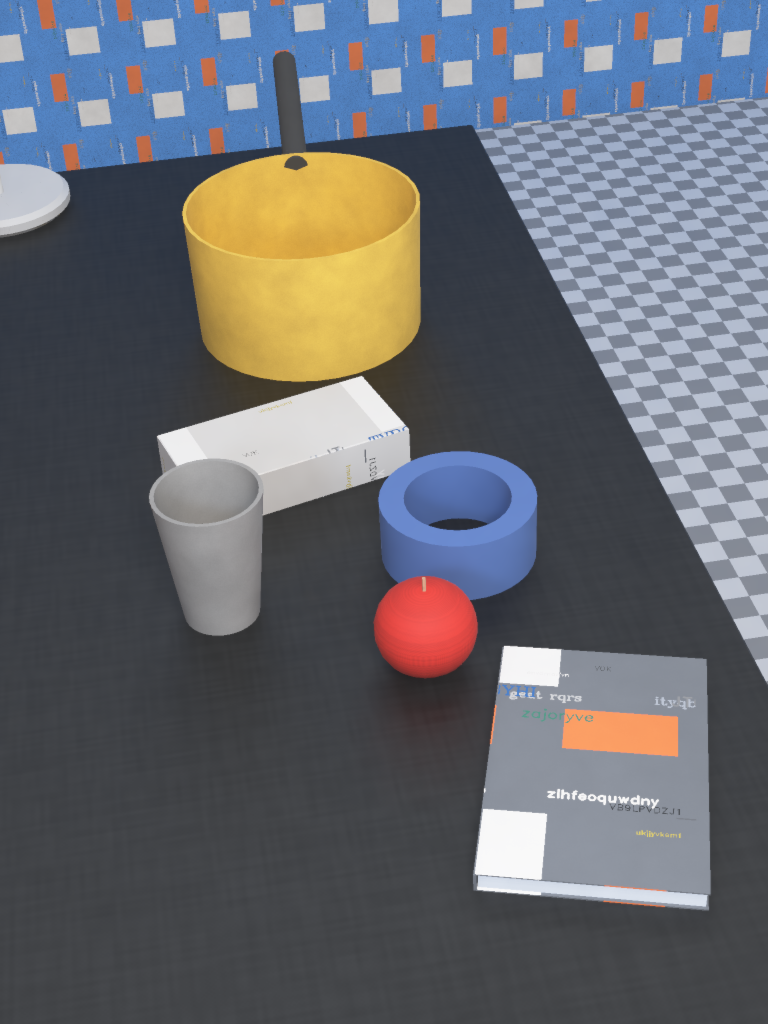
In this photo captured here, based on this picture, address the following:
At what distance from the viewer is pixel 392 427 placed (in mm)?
1231

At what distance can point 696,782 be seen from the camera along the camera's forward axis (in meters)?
0.964

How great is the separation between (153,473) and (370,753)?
0.352 m

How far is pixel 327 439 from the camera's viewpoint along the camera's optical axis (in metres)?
1.222

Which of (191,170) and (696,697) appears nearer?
(696,697)

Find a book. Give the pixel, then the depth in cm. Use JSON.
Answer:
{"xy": [598, 779], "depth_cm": 96.9}

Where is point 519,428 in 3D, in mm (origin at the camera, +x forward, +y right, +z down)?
(1290, 108, -66)

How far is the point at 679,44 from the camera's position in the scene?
3.717 metres

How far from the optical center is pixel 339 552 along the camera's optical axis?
1.175 metres

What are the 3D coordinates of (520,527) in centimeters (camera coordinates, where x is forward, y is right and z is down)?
(111.1, 9.3, 1.1)

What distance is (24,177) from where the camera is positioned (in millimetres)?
1654

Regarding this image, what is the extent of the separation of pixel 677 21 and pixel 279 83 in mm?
2397

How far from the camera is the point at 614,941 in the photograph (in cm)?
89.2

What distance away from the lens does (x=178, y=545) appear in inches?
41.55

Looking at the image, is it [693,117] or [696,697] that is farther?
[693,117]

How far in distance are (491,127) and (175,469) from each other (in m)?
2.836

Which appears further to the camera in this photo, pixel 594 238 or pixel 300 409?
pixel 594 238

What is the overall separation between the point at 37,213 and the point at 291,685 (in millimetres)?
722

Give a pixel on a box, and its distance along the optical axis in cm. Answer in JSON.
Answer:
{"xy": [301, 442], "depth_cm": 122.0}
